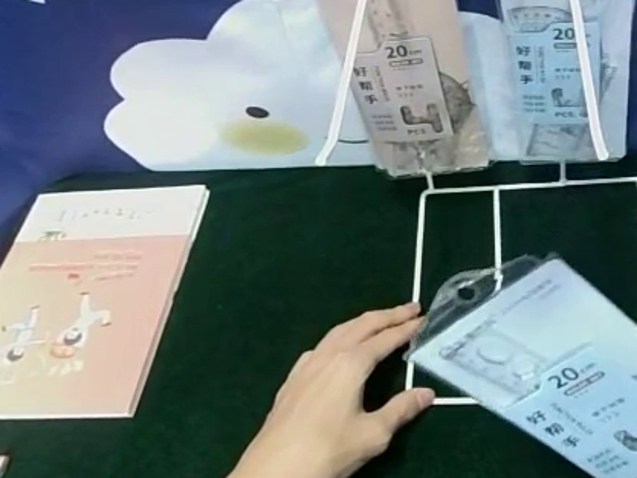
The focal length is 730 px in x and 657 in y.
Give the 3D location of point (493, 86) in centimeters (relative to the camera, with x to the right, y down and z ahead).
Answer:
(14.0, -13.7, 57.1)

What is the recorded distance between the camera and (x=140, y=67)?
612 millimetres

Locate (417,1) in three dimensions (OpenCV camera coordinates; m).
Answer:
(0.061, -0.168, 0.449)

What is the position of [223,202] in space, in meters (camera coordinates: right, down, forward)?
(-0.086, -0.041, 0.731)

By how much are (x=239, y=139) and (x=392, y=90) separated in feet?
0.684

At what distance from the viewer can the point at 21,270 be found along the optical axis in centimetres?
75.1

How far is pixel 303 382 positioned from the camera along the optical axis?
1.679 ft

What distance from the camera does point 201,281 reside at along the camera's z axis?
683mm

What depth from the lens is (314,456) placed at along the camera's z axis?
1.551 feet

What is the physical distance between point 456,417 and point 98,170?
49.6 cm

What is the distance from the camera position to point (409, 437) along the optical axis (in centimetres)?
54.1

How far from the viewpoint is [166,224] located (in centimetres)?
72.7

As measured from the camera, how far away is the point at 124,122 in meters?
0.703

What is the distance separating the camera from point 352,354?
1.695 feet
